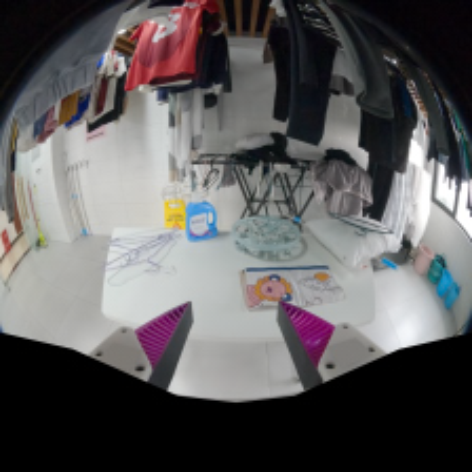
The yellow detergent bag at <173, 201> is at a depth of 178.9 centimeters.
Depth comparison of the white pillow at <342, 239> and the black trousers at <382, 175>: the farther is the black trousers.
